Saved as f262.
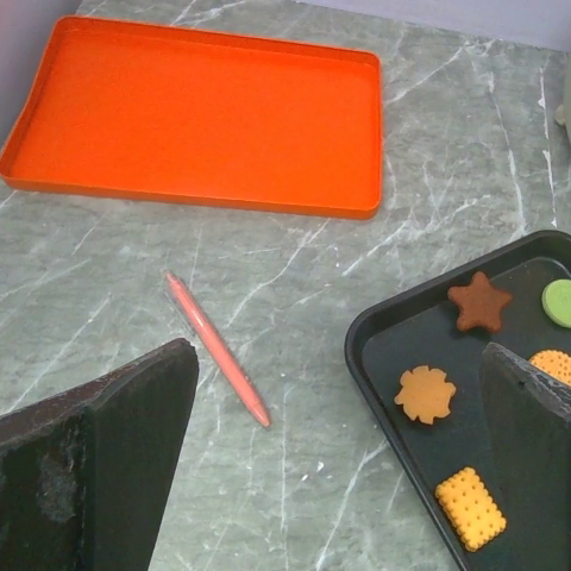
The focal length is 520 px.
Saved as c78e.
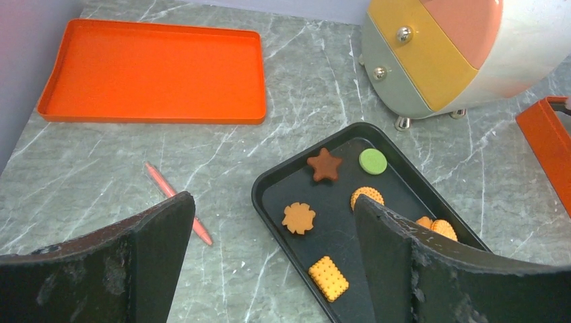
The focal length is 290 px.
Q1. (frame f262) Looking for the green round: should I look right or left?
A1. Right.

